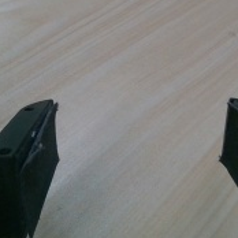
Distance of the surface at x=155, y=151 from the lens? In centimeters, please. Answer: ~16.4 centimeters
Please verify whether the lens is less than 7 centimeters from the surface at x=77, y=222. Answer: No
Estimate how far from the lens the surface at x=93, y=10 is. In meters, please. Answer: ~0.211 meters
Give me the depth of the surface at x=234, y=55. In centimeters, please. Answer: ~22.3 centimeters
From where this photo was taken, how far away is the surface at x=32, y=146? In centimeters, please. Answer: ~7.9 centimeters
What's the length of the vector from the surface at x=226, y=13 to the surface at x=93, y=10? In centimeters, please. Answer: ~11.7 centimeters
